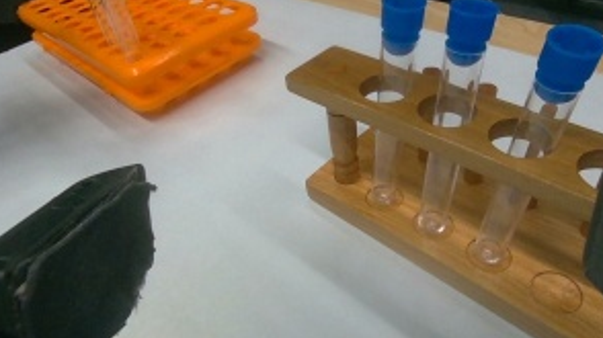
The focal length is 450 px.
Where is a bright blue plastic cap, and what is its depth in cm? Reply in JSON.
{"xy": [474, 11], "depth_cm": 14.7}
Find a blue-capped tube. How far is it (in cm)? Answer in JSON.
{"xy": [573, 50], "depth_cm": 12.7}
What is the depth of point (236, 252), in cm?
24.1
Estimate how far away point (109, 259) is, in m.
0.071
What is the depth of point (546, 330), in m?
0.179
